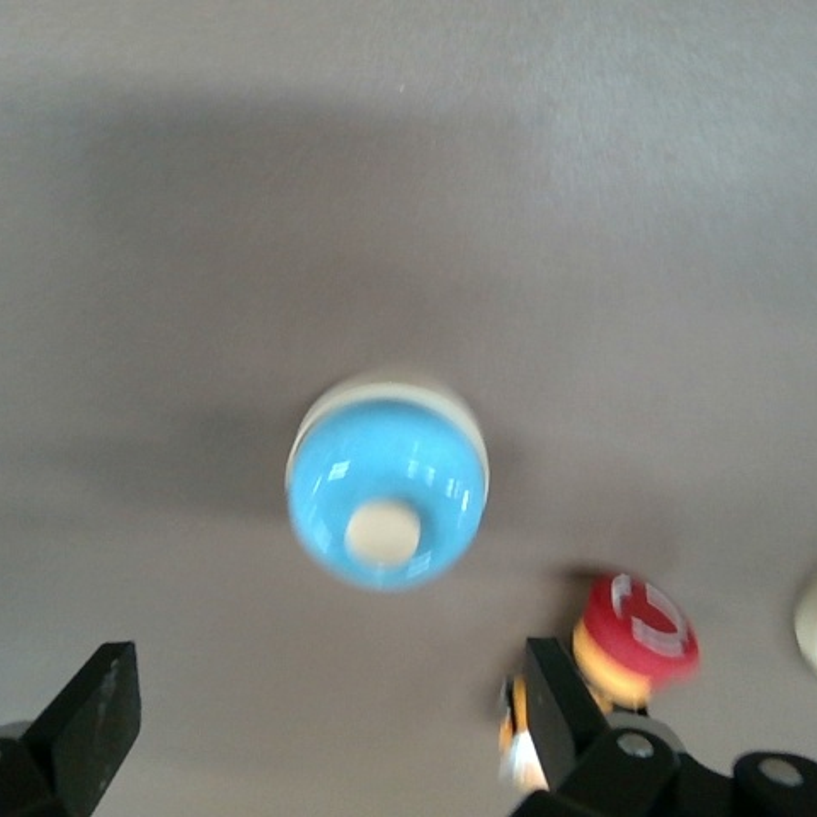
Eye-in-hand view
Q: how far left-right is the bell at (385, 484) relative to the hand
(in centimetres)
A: right: 1.4 cm
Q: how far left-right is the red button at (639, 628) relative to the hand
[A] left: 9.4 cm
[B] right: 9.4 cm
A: B
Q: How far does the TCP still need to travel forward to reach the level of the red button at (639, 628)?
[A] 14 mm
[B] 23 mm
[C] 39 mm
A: C
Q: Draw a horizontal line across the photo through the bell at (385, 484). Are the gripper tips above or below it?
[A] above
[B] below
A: B
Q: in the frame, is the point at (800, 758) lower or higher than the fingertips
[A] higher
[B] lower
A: B
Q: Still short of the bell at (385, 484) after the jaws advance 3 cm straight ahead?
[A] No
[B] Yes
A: A
